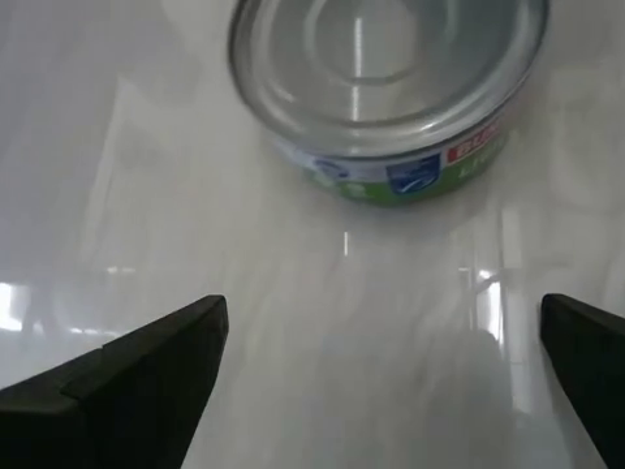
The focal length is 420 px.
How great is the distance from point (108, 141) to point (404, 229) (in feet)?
0.39

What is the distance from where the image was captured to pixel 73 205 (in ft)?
0.54

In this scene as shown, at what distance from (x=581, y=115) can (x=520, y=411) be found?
0.09 metres

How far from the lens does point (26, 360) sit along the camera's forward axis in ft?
0.49

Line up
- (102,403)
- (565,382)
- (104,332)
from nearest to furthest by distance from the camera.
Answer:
(102,403)
(565,382)
(104,332)

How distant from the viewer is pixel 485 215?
121 millimetres

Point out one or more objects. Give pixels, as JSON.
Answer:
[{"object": "green-labelled tin", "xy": [386, 91]}]

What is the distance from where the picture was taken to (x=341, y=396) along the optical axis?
11.8cm

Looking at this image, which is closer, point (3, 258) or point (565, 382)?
point (565, 382)

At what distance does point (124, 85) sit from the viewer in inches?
6.90

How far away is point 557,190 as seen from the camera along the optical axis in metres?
0.12

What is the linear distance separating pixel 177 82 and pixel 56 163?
0.186 feet

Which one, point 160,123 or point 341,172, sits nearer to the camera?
point 341,172

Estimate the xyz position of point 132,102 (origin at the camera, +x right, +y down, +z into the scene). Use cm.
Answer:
(-7.0, -5.2, 17.2)

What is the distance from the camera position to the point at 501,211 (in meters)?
0.12

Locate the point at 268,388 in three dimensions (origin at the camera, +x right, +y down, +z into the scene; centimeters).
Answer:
(-1.2, 4.5, 12.4)

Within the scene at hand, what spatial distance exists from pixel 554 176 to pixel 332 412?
0.09 metres

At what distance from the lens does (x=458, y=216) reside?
0.405 feet
